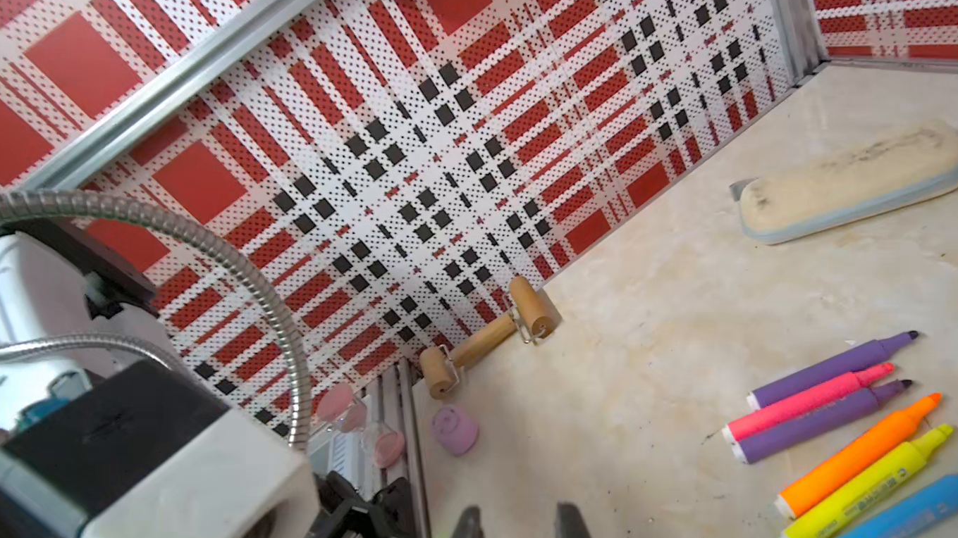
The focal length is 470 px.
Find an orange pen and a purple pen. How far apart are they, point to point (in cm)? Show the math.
Orange pen: pixel (899, 423), depth: about 30.3 cm
Purple pen: pixel (866, 355), depth: about 34.2 cm
Difference in the image plane: about 3.5 cm
Depth difference = 34.2 - 30.3 = 3.9 cm
Total distance = sqrt(difference in the image plane^2 + depth difference^2) = sqrt(3.5^2 + 3.9^2) = 5.2 cm
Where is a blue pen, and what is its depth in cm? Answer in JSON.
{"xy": [951, 493], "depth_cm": 26.6}
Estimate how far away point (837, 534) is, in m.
0.289
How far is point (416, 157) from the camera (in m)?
0.611
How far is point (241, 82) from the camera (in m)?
0.522
